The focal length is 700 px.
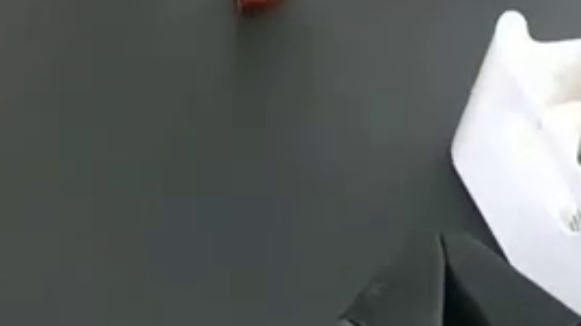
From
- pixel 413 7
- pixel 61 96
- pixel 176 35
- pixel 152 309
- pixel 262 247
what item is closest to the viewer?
pixel 152 309

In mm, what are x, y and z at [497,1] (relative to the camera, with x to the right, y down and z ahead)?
(132, -103, 432)

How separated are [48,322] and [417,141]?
188mm

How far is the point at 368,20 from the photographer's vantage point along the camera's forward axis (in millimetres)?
398

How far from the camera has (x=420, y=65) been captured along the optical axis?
1.263 feet

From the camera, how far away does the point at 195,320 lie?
0.921 ft

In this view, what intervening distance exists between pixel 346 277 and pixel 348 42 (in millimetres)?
143

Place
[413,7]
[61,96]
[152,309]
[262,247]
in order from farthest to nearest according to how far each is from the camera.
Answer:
[413,7] > [61,96] > [262,247] > [152,309]

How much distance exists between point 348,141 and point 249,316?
104mm

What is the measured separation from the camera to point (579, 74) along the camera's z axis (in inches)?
14.01

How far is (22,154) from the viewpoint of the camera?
309mm

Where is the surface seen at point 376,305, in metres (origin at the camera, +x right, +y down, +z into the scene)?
(0.010, 0.016, 0.078)

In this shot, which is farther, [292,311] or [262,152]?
[262,152]

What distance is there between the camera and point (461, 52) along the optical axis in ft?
1.304

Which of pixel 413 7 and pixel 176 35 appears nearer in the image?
pixel 176 35

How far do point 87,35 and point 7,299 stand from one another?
137 mm

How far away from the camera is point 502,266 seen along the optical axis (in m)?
0.089

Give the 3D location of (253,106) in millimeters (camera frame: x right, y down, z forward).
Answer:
(-17, -28, 347)

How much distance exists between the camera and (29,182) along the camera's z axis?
0.989 ft

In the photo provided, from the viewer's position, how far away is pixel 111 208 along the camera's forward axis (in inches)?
11.87

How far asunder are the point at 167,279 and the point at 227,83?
0.108 metres

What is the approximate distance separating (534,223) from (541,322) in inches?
9.18

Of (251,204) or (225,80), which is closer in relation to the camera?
(251,204)
